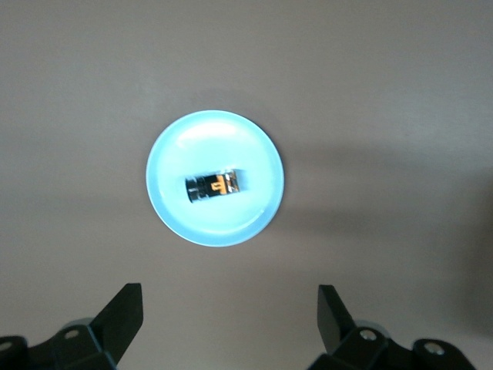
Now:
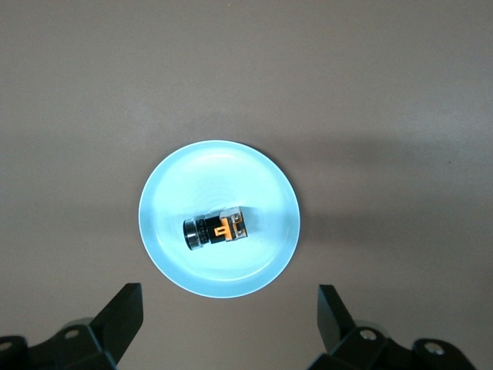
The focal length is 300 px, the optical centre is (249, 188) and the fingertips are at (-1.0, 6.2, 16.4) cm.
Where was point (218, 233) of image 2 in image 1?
[215, 188]
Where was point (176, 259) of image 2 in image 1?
[178, 214]
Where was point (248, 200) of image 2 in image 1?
[241, 164]
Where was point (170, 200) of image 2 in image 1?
[174, 163]
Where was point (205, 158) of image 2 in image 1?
[206, 126]
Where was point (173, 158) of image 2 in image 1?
[178, 125]
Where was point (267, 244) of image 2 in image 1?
[255, 202]
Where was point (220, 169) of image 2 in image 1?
[218, 137]
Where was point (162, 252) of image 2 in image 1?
[166, 208]
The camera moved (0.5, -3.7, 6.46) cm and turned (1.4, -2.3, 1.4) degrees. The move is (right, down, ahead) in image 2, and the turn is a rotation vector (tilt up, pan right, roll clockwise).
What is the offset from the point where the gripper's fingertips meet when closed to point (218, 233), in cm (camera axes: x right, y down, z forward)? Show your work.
In image 1: (215, 188)
Lens distortion: small
Without the rotation = (215, 188) rotated by (-1.4, 2.3, -1.4) degrees = (227, 196)
Shift in y = 196 - 233 = -37 px
Pixels from centre = 196 - 188 = 8 px
Depth = (focal length * move down - pixels from centre * move ahead) / shift = (300 * (-3.7) - 8 * 6.46) / (-37) = (-1110 - 51.68) / (-37) = -1161.68 / (-37) = 31.4 cm
Right of the camera = (x - centre x) * depth / focal length = (218 - 249) * 31.4 / 300 = -3.2 cm
Down from the camera = (y - centre y) * depth / focal length = (233 - 188) * 31.4 / 300 = 4.7 cm
Offset = (right, down, depth) - fingertips = (-3.2, 4.7, 31.4) - (-1.0, 6.2, 16.4) = (-2.2, -1.5, 15.0) cm
Between the fingers? no
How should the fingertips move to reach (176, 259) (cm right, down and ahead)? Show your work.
In image 1: (178, 214)
Lens distortion: small
Without the rotation = (178, 214) rotated by (-1.4, 2.3, -1.4) degrees = (191, 223)
Shift in y = 223 - 259 = -36 px
Pixels from centre = 223 - 188 = 35 px
Depth = (focal length * move down - pixels from centre * move ahead) / shift = (300 * (-3.7) - 35 * 6.46) / (-36) = (-1110 - 226.1) / (-36) = -1336.1 / (-36) = 37.1 cm
Right of the camera = (x - centre x) * depth / focal length = (176 - 249) * 37.1 / 300 = -9.0 cm
Down from the camera = (y - centre y) * depth / focal length = (259 - 188) * 37.1 / 300 = 8.8 cm
Offset = (right, down, depth) - fingertips = (-9.0, 8.8, 37.1) - (-1.0, 6.2, 16.4) = (-8.0, 2.6, 20.7) cm
Between the fingers? no
